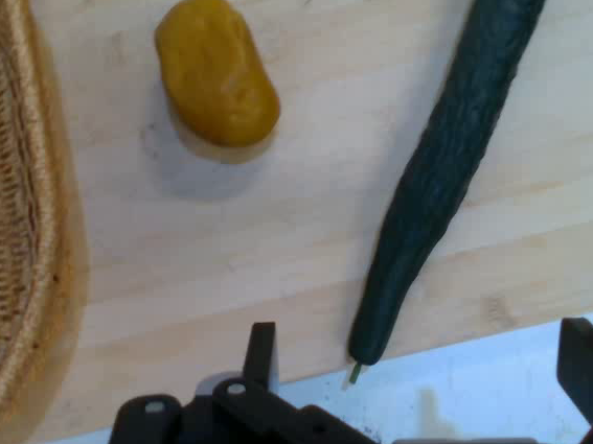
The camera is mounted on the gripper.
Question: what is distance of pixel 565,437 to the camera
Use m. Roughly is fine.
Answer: 0.34 m

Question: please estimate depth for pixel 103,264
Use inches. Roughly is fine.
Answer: 15 in

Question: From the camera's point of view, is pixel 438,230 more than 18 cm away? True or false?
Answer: True

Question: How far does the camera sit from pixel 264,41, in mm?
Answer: 404 mm

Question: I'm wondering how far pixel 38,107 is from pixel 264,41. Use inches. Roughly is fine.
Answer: 6 in

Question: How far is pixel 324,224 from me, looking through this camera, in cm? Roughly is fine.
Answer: 37 cm

